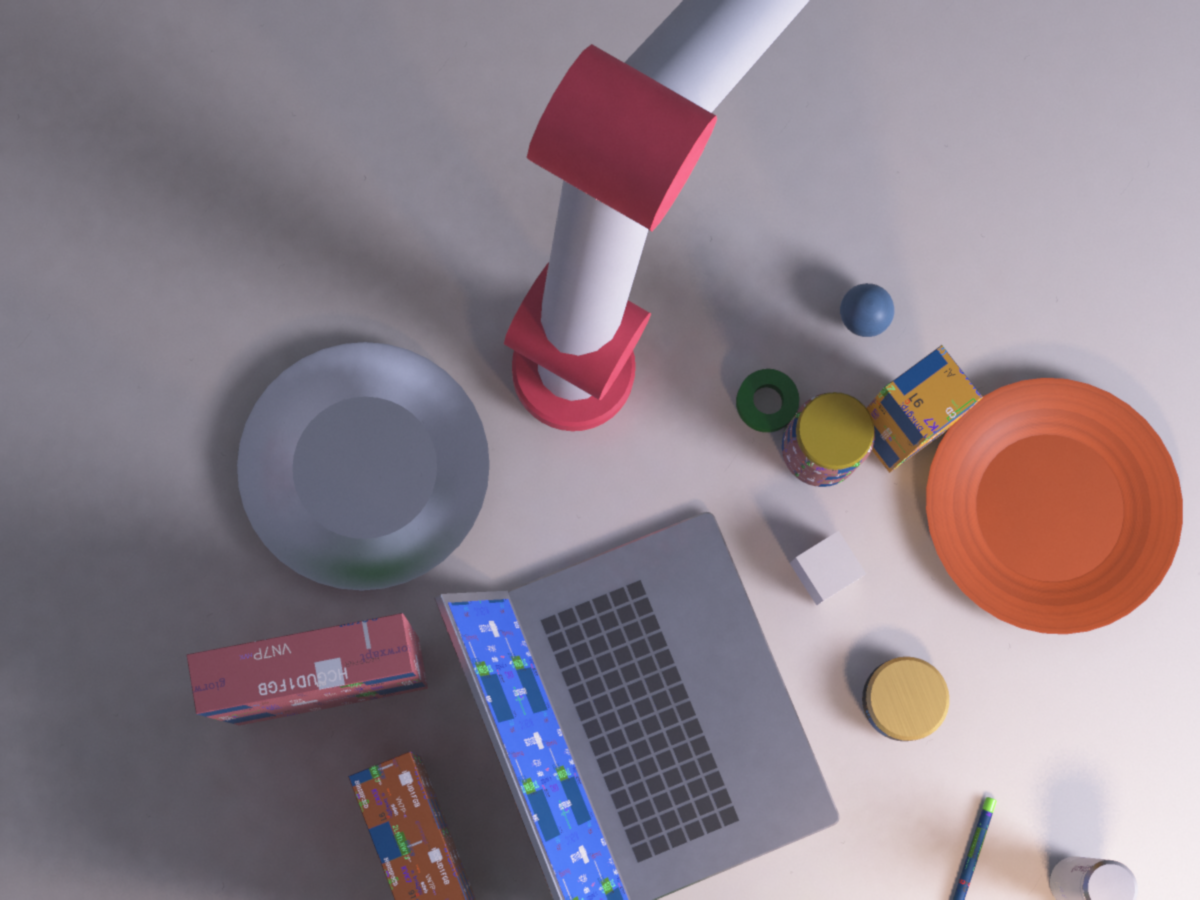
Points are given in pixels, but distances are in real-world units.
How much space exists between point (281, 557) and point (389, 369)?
0.738 ft

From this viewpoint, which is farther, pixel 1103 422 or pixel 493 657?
pixel 1103 422

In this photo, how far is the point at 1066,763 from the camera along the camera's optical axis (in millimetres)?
2095

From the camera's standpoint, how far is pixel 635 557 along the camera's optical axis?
2104 mm

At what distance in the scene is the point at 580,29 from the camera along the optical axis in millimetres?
2212

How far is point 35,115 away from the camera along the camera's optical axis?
2.175 meters

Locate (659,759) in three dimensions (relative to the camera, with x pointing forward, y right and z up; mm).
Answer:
(2069, 60, -314)

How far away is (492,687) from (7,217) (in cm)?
74.3

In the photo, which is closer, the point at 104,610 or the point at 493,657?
the point at 493,657

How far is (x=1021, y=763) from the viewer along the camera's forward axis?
2094 mm

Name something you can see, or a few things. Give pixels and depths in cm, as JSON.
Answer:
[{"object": "can", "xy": [905, 699], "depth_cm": 206.6}, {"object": "cube", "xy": [827, 568], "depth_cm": 206.9}]

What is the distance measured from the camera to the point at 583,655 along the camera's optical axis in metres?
2.084

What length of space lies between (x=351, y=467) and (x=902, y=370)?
58.8 centimetres

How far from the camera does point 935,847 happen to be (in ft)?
6.813

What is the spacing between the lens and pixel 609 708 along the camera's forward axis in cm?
207.6

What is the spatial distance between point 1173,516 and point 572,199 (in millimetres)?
866

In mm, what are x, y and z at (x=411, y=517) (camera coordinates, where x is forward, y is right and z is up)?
(2112, -195, -70)
